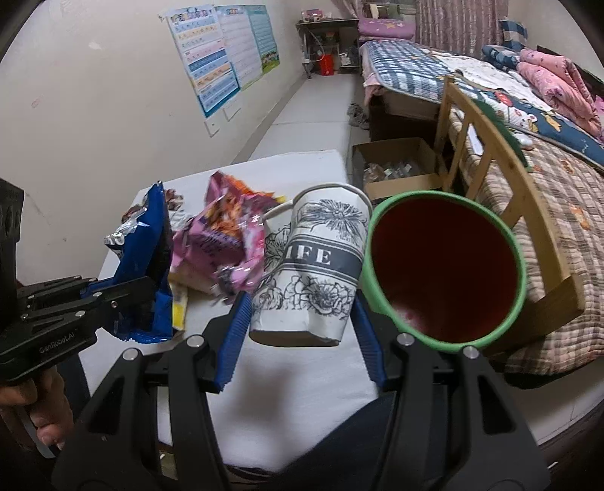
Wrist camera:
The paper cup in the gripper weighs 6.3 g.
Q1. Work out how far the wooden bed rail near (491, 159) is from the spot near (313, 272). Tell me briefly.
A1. Around 50.7 centimeters.

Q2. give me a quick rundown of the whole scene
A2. A gripper with blue pads is holding a floral-print paper cup above a white-covered table, with crumpled wrappers nearby and a second gripper at the left. A green-rimmed bin sits to the right, next to a wooden bed rail. Behind are beds with patterned bedding, a cardboard box on the floor and posters on the wall.

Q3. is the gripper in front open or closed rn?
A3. Closed on a paper cup

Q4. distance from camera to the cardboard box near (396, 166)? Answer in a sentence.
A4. The depth is 84.2 centimeters.

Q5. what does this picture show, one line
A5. Two grippers handling trash, a paper cup and a blue wrapper, over a white table beside a green-rimmed bin in a bedroom.

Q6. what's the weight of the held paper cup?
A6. 6.3 g

